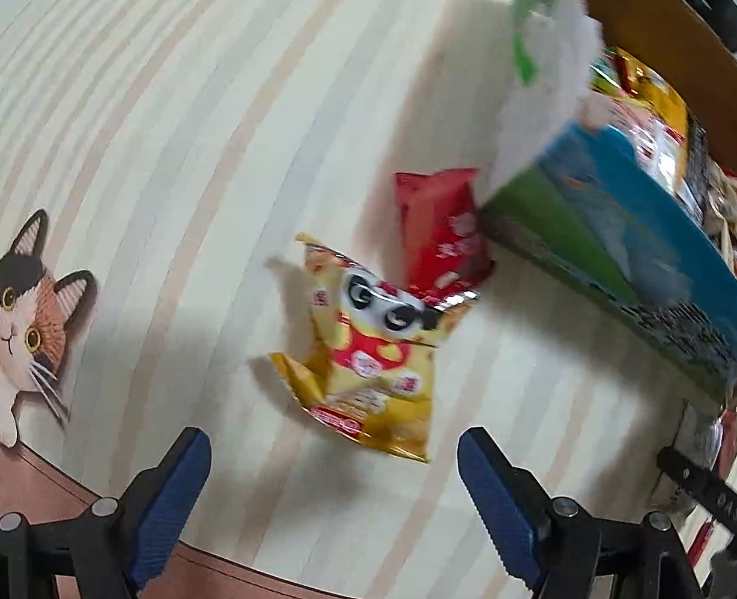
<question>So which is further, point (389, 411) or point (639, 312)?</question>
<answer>Point (639, 312)</answer>
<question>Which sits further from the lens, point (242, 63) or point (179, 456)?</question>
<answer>Point (242, 63)</answer>
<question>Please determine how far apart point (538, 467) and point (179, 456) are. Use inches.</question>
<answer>7.4 inches</answer>
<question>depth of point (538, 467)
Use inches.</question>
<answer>7.2 inches</answer>
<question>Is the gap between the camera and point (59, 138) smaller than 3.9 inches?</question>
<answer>No</answer>
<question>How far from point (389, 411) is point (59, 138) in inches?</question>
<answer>10.6 inches</answer>
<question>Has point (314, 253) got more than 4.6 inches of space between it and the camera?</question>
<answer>Yes</answer>
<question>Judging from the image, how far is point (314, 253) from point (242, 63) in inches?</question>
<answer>5.5 inches</answer>
